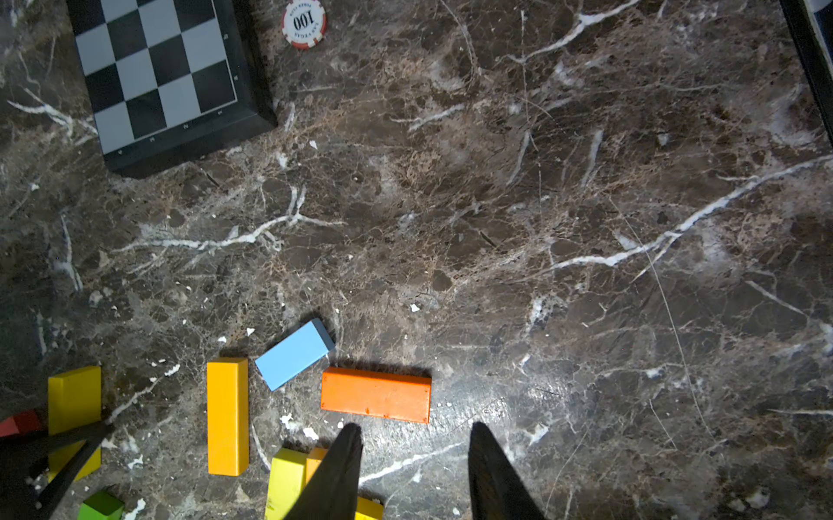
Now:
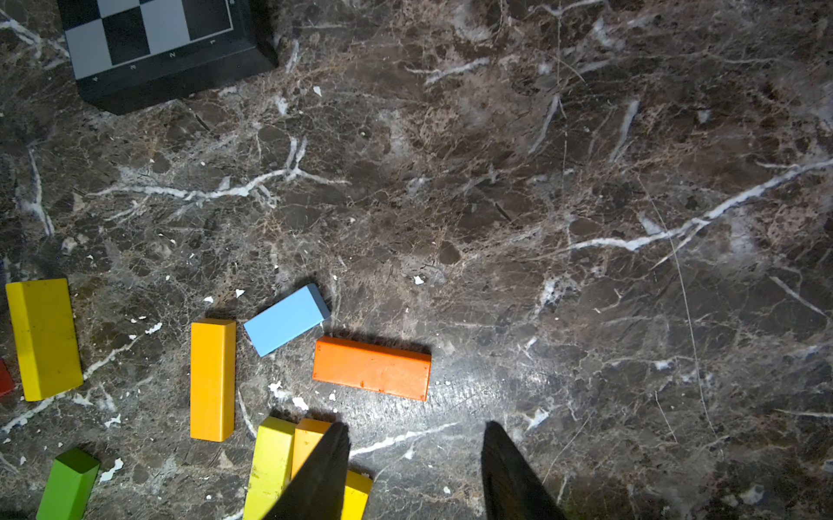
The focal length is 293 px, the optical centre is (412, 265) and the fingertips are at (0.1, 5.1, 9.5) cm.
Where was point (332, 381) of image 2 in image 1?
[339, 410]
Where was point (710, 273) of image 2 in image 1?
[688, 282]
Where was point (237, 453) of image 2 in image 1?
[252, 486]
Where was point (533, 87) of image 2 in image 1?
[505, 126]
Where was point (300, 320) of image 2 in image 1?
[306, 352]
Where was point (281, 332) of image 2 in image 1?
[289, 365]
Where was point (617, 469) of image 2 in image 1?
[621, 480]
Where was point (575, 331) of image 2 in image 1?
[565, 346]
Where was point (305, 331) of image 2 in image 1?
[312, 363]
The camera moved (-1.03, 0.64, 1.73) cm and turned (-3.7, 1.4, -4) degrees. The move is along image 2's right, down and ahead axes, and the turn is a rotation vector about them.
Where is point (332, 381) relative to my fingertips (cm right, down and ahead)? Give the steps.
Match in image 1: (339, 410)
Lens distortion: small
Corrected for the turn = (339, 410) rotated by (3.7, -1.4, 4) degrees = (324, 383)
Disparity in x = 324 − 332 = -8 px, too small to triangulate
Estimated depth ≈ 22.1 cm
Right of the camera ≈ -6.1 cm
Down from the camera ≈ 8.2 cm
From the fingertips = (right, down, depth) − fingertips = (-6.1, 8.2, 22.1) − (0.1, 5.1, 9.5) = (-6.2, 3.1, 12.6) cm
Is that point where the fingertips would close? no
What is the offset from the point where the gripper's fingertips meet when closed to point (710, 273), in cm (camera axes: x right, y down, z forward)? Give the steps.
Match in image 1: (688, 282)
Lens distortion: small
Corrected for the turn = (688, 282) rotated by (3.7, -1.4, 4) degrees = (673, 281)
Disparity in x = 673 − 710 = -37 px
Pixels from centre = 673 − 412 = 261 px
Depth = (focal length × move right − pixels from centre × move ahead) / disparity = (293 × (-1.03) − 261 × 1.73) / (-37) = (-301.79 − 451.53) / (-37) = -753.32 / (-37) = 20.4 cm
Right of the camera ≈ 20.9 cm
Down from the camera ≈ 0.5 cm
From the fingertips = (right, down, depth) − fingertips = (20.9, 0.5, 20.4) − (0.1, 5.1, 9.5) = (20.8, -4.6, 10.9) cm
Is that point where the fingertips would close? no
